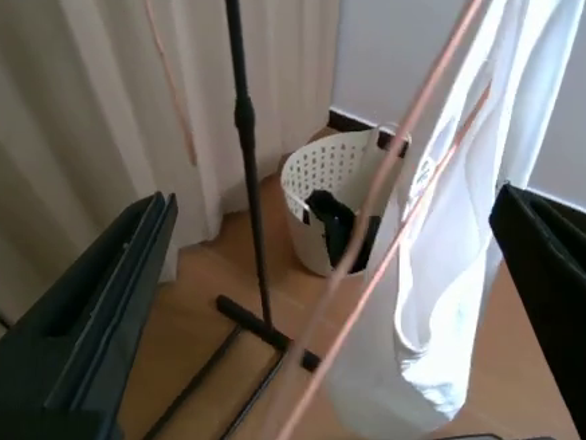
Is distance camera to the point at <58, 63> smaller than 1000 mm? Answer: yes
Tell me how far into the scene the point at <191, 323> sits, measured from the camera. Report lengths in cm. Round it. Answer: 134 cm
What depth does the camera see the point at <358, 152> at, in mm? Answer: 1470 mm
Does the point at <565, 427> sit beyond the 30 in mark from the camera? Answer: yes
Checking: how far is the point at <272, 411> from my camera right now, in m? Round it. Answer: 1.14 m
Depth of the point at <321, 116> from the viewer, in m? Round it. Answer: 1.83 m
